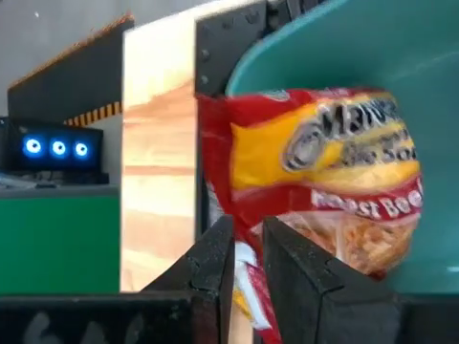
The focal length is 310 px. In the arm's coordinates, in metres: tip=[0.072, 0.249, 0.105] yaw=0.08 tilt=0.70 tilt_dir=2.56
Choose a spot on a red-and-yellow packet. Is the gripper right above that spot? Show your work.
Red-and-yellow packet: at (317, 182)
Spot straight below the gripper: (331, 212)
Error right in the image: about 0.014 m, after correcting for the viewing angle (in raw pixels, the point is left of the landing spot)
Error up in the image: about 0.017 m
Image right, in the arm's axes = (cos(yaw), sin(yaw)) = (cos(0.08), sin(0.08)) = (0.997, 0.080)
Image up, in the arm's axes = (-sin(yaw), cos(yaw)) = (-0.080, 0.997)
Move = error right * image right + error up * image up = 0.014 * (0.997, 0.080) + 0.017 * (-0.080, 0.997) = (0.013, 0.018) m
Target = tip + move = (0.072, 0.249) + (0.013, 0.018) = (0.085, 0.267) m
Distance to move = sqrt(0.013^2 + 0.018^2) = 0.022 m
Lined up (within 0.02 m)? 0.022 >= 0.02, so no
